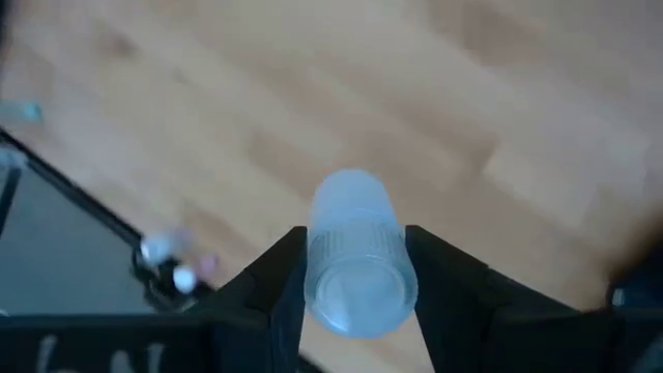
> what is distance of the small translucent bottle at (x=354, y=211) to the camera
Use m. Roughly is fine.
0.11m
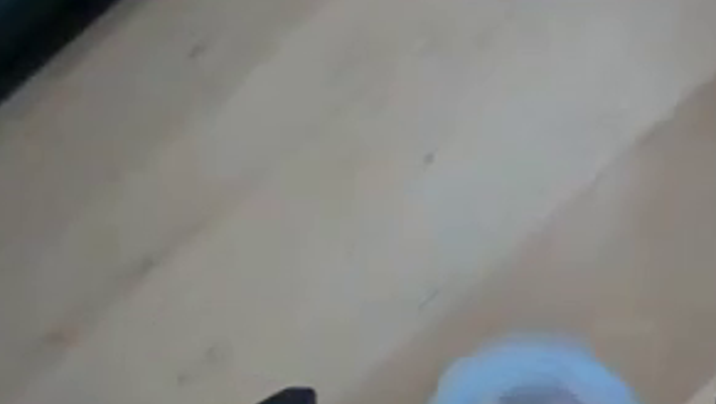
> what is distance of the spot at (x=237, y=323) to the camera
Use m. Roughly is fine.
0.17m
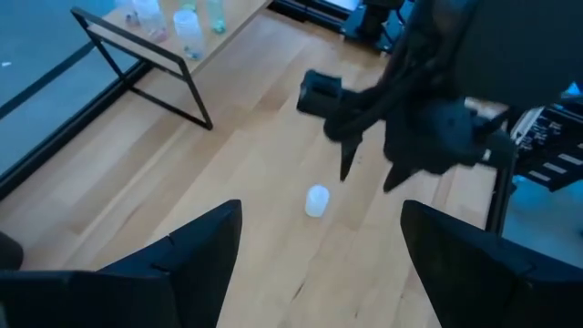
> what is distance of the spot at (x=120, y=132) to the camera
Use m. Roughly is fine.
0.54m
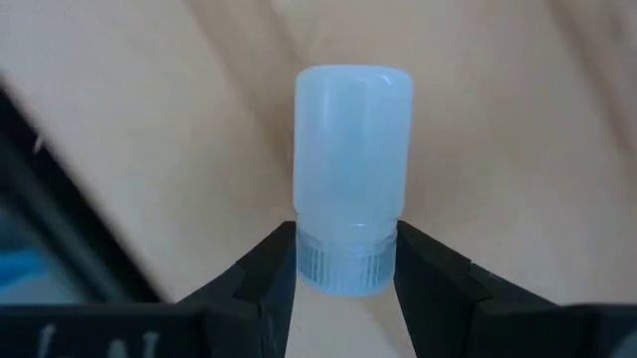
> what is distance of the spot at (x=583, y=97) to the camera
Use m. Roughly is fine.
0.11m
